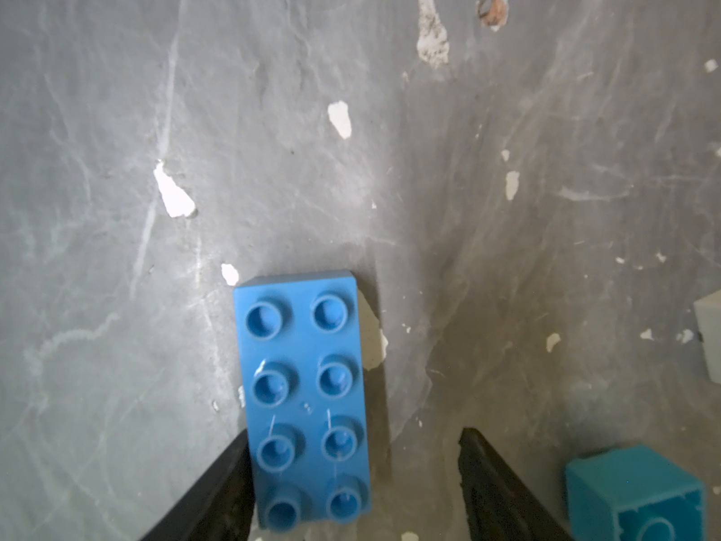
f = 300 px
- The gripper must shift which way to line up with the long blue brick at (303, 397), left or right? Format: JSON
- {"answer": "left"}
